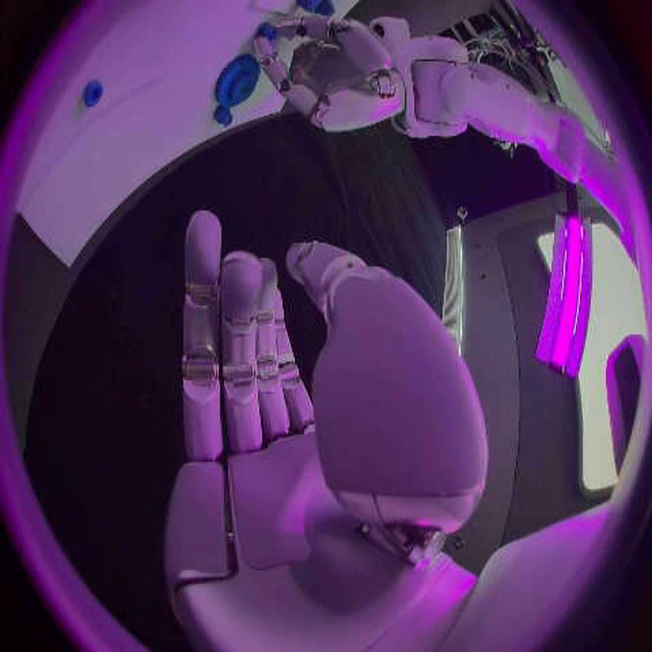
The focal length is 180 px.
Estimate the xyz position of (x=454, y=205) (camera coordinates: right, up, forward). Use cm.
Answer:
(202.8, 145.7, 210.8)

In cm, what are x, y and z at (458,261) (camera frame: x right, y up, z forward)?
(216.0, 80.2, 232.4)

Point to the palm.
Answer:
[260,408]

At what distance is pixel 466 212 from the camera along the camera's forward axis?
211.5cm

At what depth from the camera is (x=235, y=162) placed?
219 mm

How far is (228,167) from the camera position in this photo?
212 mm

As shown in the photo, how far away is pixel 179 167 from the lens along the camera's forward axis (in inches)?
6.24

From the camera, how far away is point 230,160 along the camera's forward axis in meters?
0.211

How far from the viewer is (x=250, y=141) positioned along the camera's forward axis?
23.0 centimetres

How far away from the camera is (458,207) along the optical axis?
2.104 m

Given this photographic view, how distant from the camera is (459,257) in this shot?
2320mm
